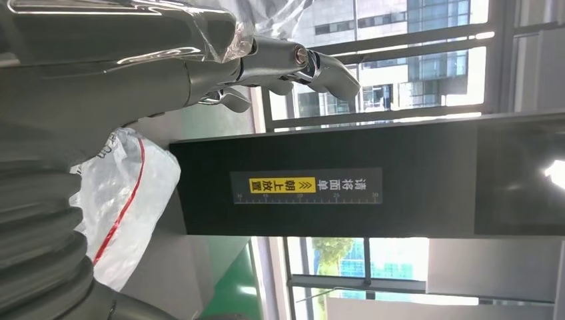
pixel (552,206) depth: 12.8 inches
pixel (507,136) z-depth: 12.5 inches
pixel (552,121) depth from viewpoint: 12.1 inches
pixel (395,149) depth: 13.7 inches
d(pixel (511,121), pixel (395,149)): 4.9 inches
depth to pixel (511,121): 12.3 inches
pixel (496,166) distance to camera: 12.9 inches
